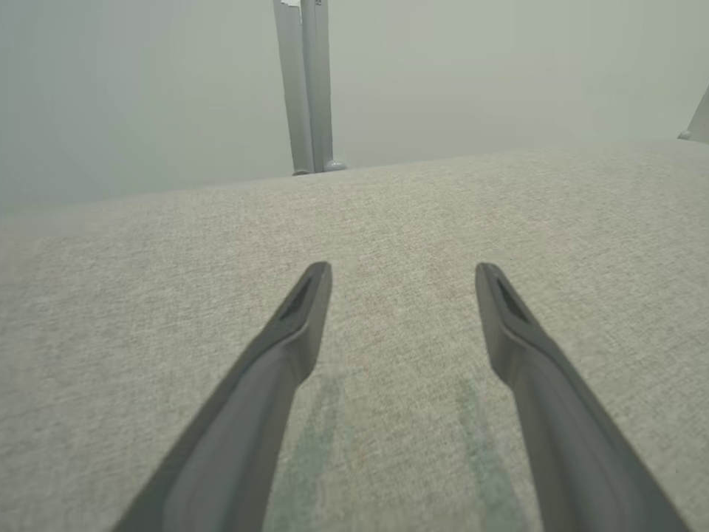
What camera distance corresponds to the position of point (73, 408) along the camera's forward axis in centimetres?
11.8

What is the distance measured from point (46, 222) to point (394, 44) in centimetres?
45.3

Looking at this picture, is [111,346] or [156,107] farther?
[156,107]

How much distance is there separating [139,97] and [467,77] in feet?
1.47

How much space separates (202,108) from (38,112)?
17.4 centimetres

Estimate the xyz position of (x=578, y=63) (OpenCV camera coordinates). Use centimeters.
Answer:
(38.3, -34.8, 56.5)

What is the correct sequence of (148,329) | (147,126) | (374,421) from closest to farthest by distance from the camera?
(374,421)
(148,329)
(147,126)

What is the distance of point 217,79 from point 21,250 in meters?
0.35

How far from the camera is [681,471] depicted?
101 millimetres

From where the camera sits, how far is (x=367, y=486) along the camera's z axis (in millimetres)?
99

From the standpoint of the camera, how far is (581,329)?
0.471ft

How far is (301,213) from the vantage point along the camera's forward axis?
21.1 cm

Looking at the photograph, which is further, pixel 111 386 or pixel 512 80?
pixel 512 80

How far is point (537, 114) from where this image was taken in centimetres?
60.3

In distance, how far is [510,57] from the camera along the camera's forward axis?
0.53m

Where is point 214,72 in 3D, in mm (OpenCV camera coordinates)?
(-168, -235, 446)

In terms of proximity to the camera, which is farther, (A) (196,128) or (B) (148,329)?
(A) (196,128)

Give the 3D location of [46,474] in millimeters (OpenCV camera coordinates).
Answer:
(-83, 57, 104)

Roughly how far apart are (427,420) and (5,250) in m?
0.21

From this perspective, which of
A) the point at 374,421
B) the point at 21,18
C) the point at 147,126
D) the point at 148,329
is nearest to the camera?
the point at 374,421

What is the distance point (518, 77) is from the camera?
555 millimetres

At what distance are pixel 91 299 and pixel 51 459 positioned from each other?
67 mm

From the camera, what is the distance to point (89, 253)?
179 mm
